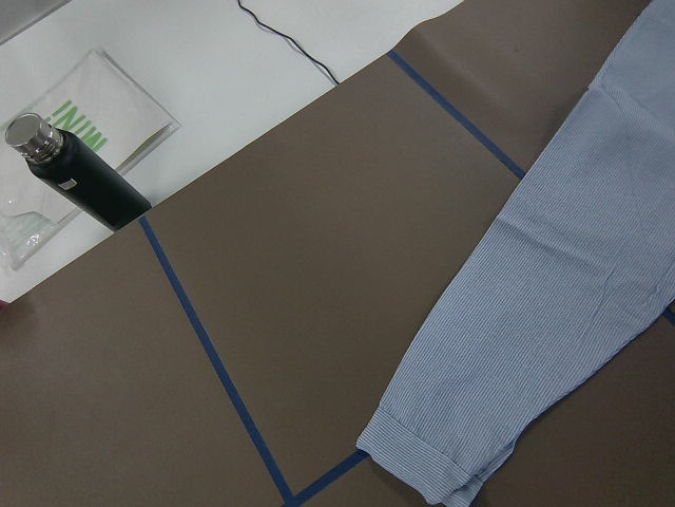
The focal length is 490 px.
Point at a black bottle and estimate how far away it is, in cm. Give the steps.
Position in the image: (59, 158)
Edges: (60, 192), (91, 151)
Size in pixels = sqrt((91 - 60)**2 + (192 - 151)**2) = 51 px
True size ~ 6.4 cm
Distance = focal length * true size / size in pixels = 490 * 6.4 / 51 = 61.5 cm
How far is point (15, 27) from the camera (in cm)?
99.7
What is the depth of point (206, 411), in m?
0.523
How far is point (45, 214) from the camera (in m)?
0.786
